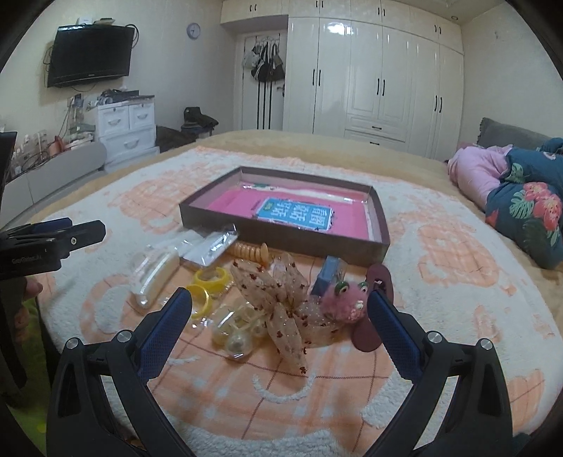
In camera coordinates, the brown shallow box at pixel x=282, y=232 has a depth of 26.9cm.
The distance between the lens and the orange ribbed clip at pixel x=252, y=251 is 25.6cm.
The camera is separated from the spotted sheer bow at pixel x=282, y=299 by 17.5cm.
The distance separating the pink fuzzy frog clip at pixel x=347, y=302 and the orange ribbed clip at pixel x=252, y=251 is roughly 13.2cm.
Looking at the pink fuzzy frog clip at pixel x=347, y=302 and the blanket at pixel x=457, y=281, what sits nearer the lens is the pink fuzzy frog clip.
The blanket at pixel x=457, y=281 and the spotted sheer bow at pixel x=282, y=299 sit about 25.6cm from each other.
The estimated depth of the spot at pixel x=313, y=360 from the camera is 14.6cm.
